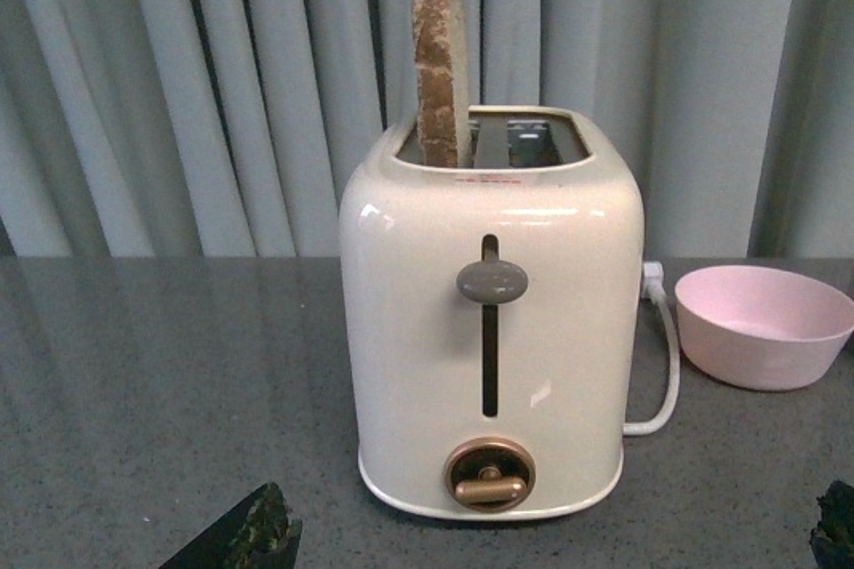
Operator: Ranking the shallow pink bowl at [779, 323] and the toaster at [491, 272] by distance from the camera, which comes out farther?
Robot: the shallow pink bowl
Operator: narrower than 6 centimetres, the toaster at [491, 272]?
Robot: no
